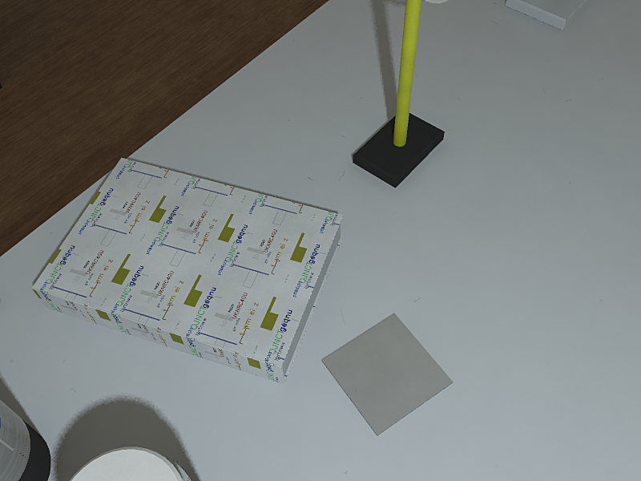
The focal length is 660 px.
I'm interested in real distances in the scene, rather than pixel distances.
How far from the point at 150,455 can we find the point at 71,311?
243 mm

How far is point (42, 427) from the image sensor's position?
50.9cm

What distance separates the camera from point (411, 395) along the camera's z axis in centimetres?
51.2

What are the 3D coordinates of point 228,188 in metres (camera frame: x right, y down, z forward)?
(-0.084, -0.047, 0.598)

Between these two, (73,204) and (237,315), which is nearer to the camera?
(237,315)

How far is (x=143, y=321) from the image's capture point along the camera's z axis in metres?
0.52

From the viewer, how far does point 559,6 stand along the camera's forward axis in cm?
76.4

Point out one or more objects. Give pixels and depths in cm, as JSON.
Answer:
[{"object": "tile", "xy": [386, 373], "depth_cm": 52.3}, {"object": "book", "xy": [195, 267], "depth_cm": 55.0}]

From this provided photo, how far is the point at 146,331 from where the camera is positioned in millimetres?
533

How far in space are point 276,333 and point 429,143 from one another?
258 millimetres

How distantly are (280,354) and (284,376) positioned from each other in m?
0.02

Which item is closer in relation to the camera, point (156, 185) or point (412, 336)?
point (412, 336)

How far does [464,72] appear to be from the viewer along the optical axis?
72.7cm

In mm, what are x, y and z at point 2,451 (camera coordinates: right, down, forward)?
(-204, 135, 421)

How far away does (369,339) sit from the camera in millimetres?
541

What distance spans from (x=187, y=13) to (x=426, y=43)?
5.426ft

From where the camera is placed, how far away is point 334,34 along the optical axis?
2.530ft

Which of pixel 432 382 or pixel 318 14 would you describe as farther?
pixel 318 14
